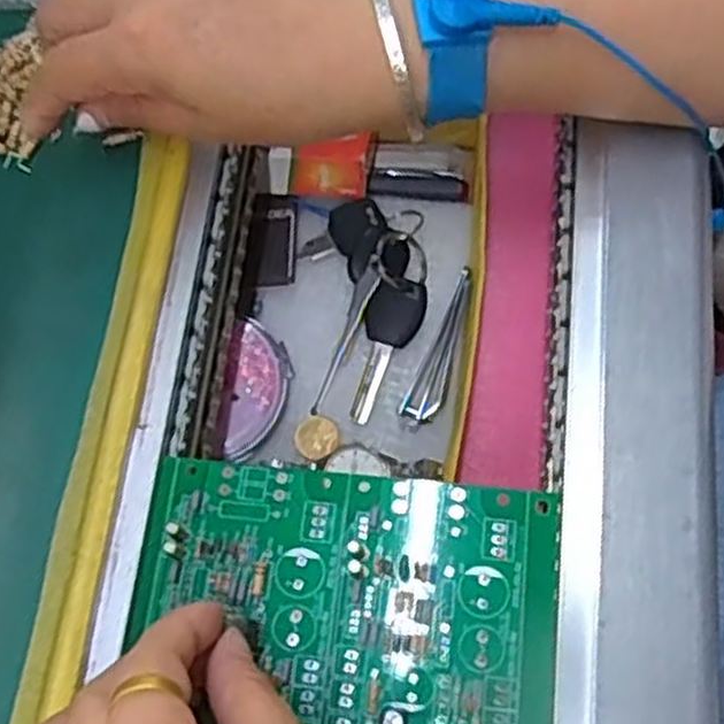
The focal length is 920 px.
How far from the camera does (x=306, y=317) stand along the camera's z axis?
0.417 meters

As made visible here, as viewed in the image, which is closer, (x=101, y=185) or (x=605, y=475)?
(x=605, y=475)

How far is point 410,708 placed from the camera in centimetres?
28.5

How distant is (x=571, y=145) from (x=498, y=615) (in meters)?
0.180

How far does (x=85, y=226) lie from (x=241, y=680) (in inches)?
6.97

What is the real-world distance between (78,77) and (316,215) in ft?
0.499

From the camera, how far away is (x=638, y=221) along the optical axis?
0.325m

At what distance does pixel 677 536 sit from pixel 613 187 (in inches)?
4.96

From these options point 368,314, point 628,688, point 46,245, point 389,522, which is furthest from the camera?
point 368,314

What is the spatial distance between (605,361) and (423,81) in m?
0.111

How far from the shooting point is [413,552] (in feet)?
0.989

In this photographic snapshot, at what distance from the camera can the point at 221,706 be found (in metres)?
0.248

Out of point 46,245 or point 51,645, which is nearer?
point 51,645

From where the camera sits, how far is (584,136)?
0.350 metres

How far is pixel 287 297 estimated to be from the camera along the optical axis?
0.422 metres

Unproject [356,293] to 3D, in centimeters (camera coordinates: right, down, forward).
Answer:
(-0.2, -3.1, 41.3)

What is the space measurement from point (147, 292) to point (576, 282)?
0.155 metres

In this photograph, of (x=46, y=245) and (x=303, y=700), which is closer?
(x=303, y=700)

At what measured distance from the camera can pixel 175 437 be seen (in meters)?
0.326

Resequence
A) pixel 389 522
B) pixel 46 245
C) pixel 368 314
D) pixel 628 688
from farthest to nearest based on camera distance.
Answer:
pixel 368 314
pixel 46 245
pixel 389 522
pixel 628 688

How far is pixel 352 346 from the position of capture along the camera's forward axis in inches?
16.18

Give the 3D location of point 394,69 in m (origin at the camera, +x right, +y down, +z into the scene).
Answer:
(0.011, -0.094, 0.296)

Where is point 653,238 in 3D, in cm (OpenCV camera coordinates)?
(10.3, -4.4, 32.3)
